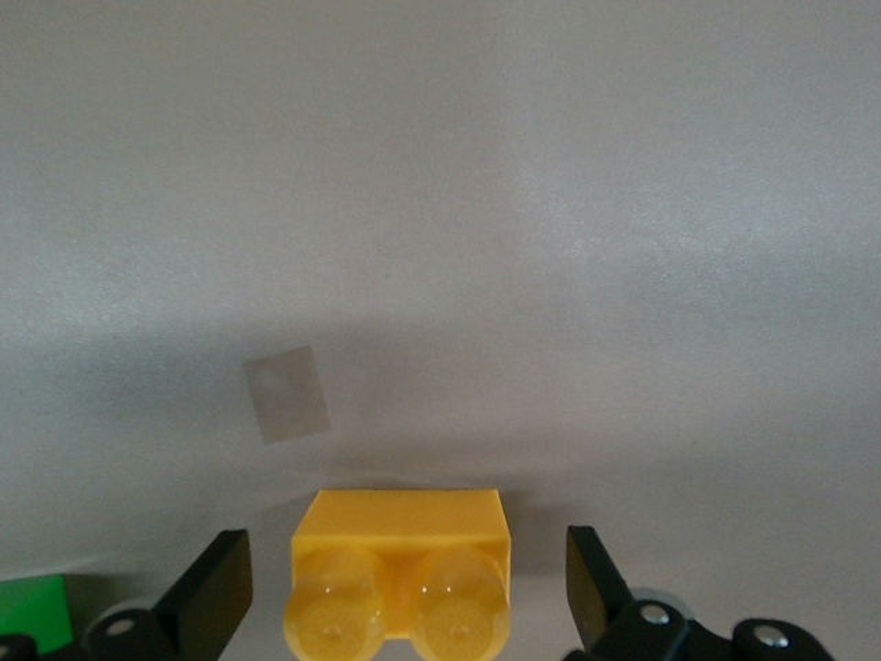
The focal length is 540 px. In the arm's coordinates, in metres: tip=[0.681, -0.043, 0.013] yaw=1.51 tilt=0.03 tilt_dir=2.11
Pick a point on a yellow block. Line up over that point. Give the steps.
Yellow block: pixel (401, 570)
Where the gripper would land: (411, 538)
Gap right in the image ~ -0.003 m
Gap up in the image ~ -0.003 m
Image right, in the arm's axes = (cos(yaw), sin(yaw)) = (cos(1.51), sin(1.51)) = (0.061, 0.998)
Image up, in the arm's axes = (-sin(yaw), cos(yaw)) = (-0.998, 0.061)
Move = gap right * image right + gap up * image up = -0.003 * (0.061, 0.998) + (-0.003) * (-0.998, 0.061) = (0.003, -0.003) m
Goal = tip + move = (0.681, -0.043) + (0.003, -0.003) = (0.684, -0.046) m
Length of the move = sqrt(0.003**2 + (-0.003)**2) = 0.004 m
Lined up before the move (within 0.02 m)? 0.004 < 0.02, so yes
